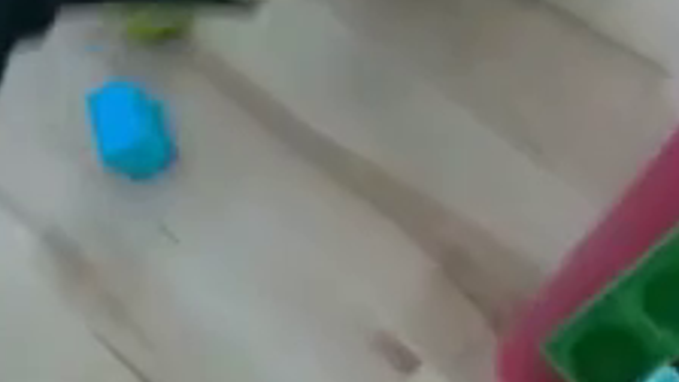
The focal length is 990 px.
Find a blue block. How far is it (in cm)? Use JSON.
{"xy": [122, 110], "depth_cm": 42.3}
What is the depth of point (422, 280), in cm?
39.1
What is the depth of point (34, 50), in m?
0.488
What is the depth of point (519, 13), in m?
0.399
